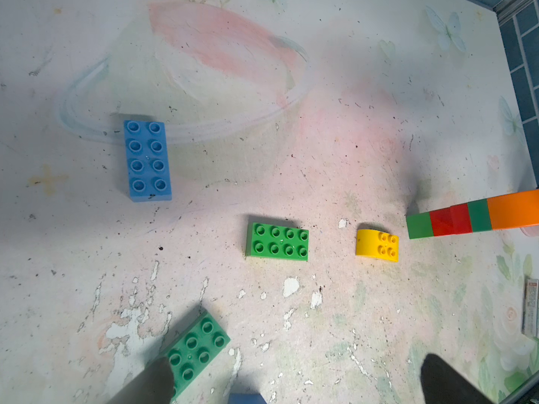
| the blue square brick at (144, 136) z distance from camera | 220 millimetres |
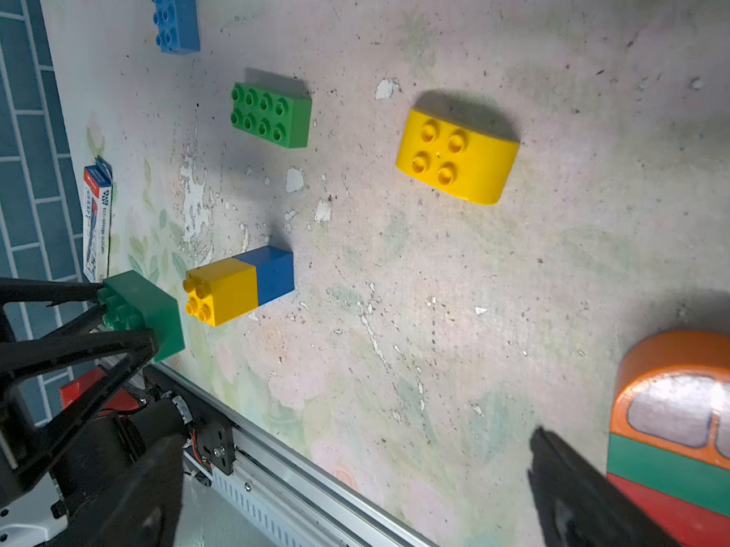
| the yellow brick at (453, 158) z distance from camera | 197 millimetres |
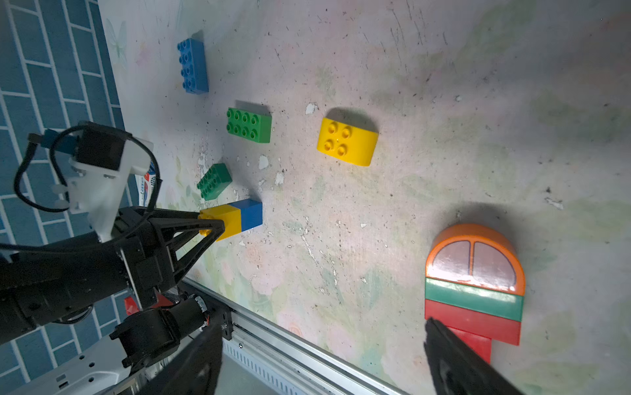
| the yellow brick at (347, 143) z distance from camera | 218 millimetres |
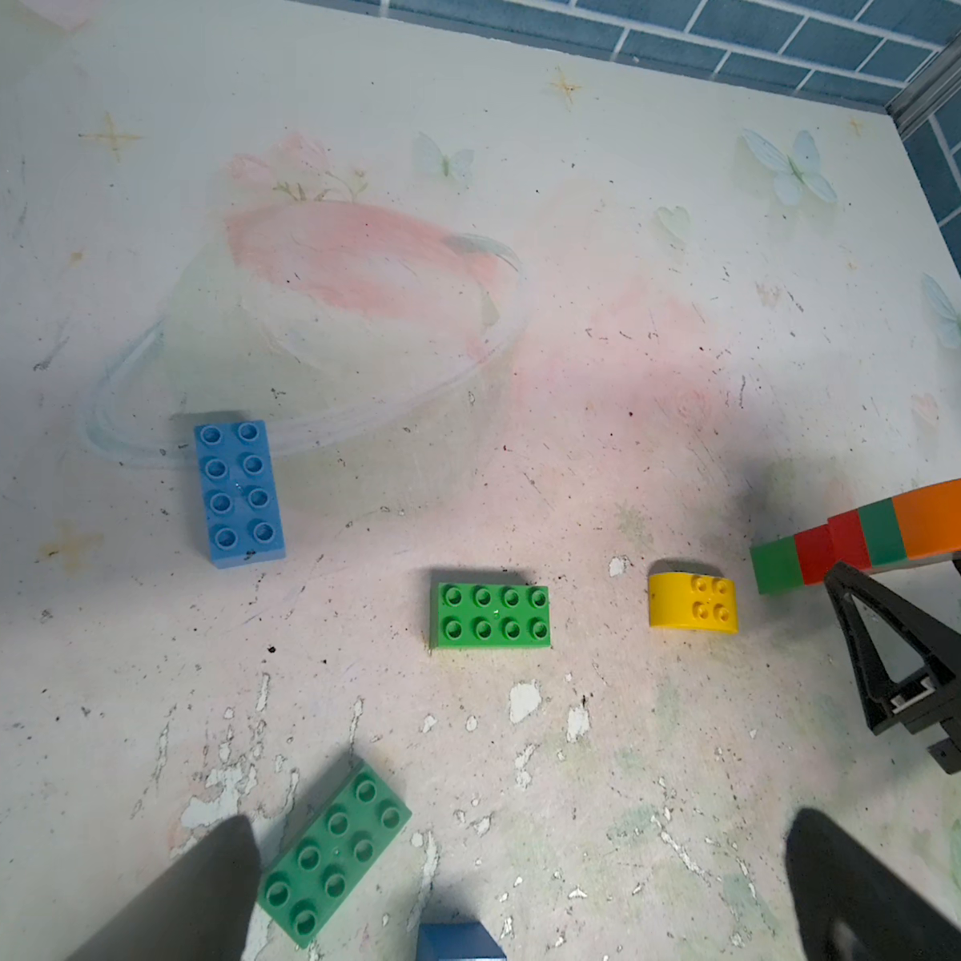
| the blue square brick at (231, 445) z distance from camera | 262 millimetres |
